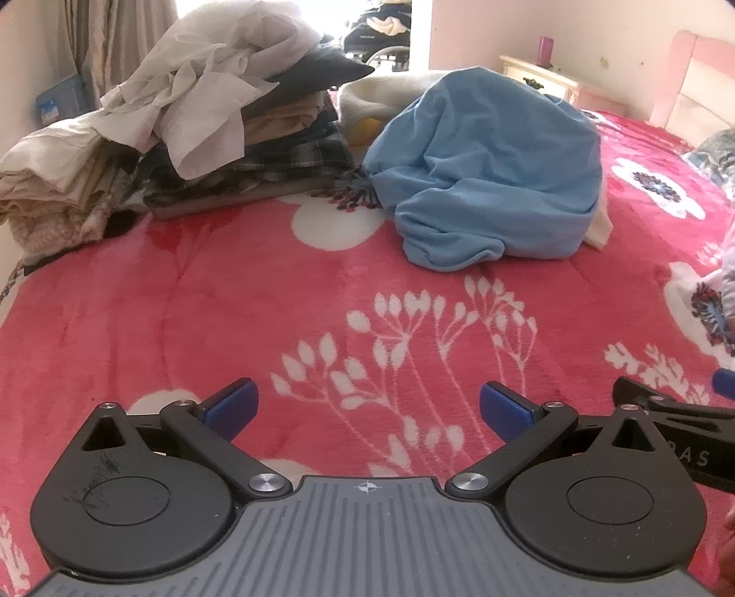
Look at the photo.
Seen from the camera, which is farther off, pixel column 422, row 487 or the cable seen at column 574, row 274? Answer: no cable in this image
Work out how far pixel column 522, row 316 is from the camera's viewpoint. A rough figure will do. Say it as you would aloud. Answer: twenty-five centimetres
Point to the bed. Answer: column 275, row 293
